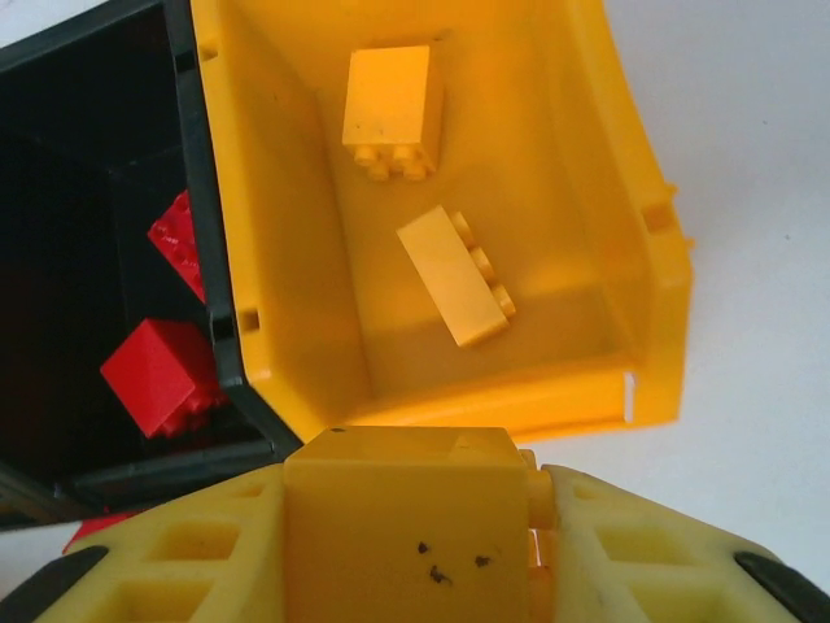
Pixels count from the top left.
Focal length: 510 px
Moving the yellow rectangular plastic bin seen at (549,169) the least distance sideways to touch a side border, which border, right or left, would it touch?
Right
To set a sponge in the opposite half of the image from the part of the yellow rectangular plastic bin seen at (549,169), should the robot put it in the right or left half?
Left
